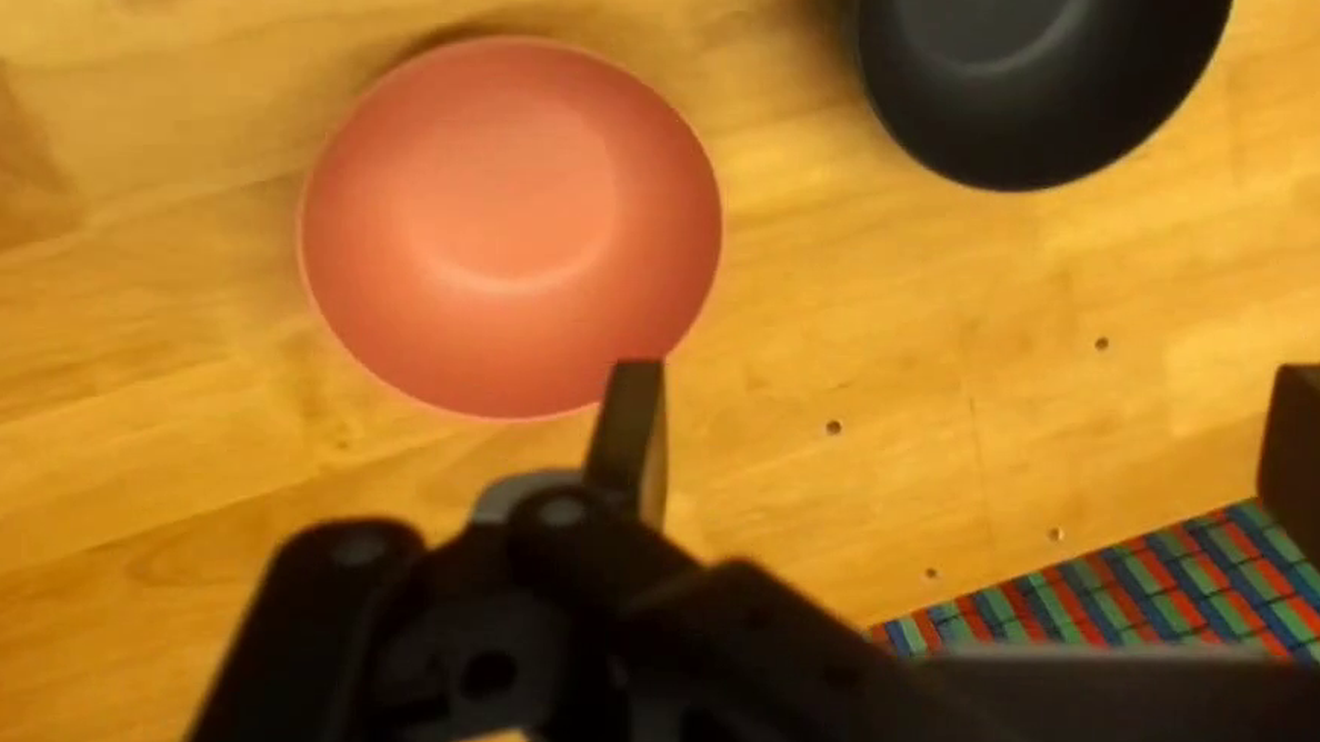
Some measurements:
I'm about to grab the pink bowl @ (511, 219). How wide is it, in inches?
Roughly 6.7 in.

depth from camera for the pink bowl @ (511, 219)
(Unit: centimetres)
Roughly 51.2 cm.

